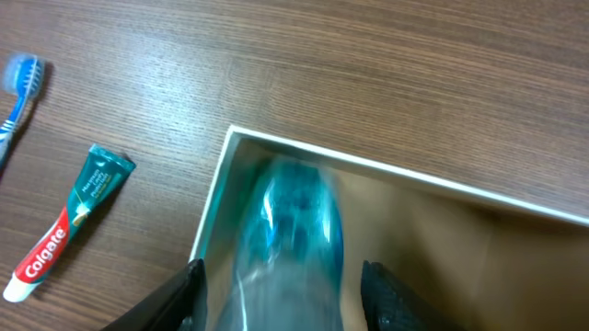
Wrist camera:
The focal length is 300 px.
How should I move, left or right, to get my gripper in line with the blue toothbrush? left
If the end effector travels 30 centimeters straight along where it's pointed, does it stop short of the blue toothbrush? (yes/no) no
